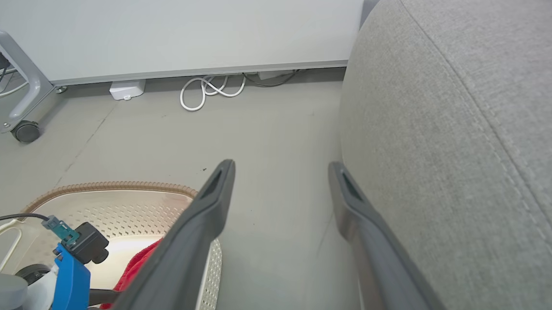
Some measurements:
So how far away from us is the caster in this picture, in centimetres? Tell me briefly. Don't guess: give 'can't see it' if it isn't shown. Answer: The scene depth at the caster is 63.0 cm.
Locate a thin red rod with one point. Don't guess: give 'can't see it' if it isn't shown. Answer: can't see it
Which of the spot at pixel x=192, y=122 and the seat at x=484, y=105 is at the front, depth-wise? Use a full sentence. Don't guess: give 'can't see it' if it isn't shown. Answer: Between the spot at pixel x=192, y=122 and the seat at x=484, y=105, the one closer to the camera is the seat at x=484, y=105.
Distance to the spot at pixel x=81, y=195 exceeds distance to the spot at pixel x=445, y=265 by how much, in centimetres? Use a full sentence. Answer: Relative to the camera, the spot at pixel x=81, y=195 is deeper than the spot at pixel x=445, y=265 by 23.1 cm.
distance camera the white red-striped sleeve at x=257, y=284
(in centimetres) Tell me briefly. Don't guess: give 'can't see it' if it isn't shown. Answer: can't see it
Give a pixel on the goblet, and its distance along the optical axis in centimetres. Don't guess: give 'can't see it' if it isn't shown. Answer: can't see it
